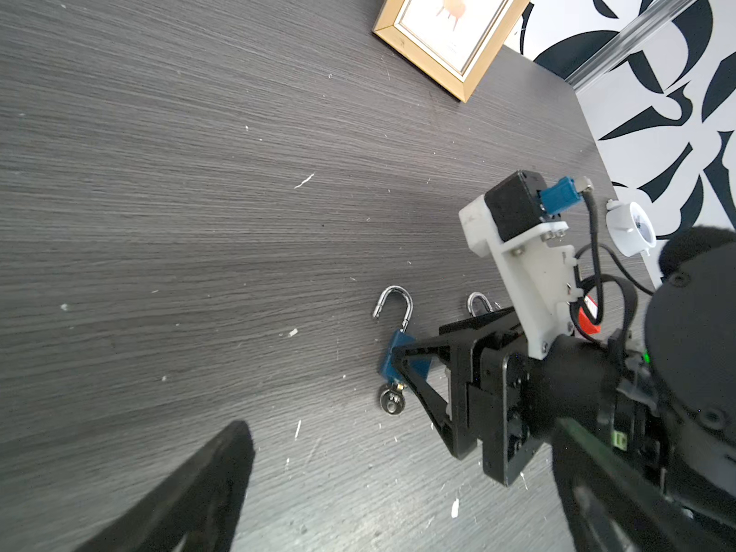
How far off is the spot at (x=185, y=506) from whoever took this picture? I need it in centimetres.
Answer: It's roughly 7.4 centimetres from the lens.
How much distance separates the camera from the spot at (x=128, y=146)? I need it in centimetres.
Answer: That's 20.9 centimetres.
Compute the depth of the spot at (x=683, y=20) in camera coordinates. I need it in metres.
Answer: Roughly 0.531 metres.
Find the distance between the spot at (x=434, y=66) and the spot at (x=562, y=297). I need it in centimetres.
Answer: Roughly 33.4 centimetres in a straight line.
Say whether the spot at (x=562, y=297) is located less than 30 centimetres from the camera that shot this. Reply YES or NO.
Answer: YES.
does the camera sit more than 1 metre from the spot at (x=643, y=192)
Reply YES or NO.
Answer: NO.
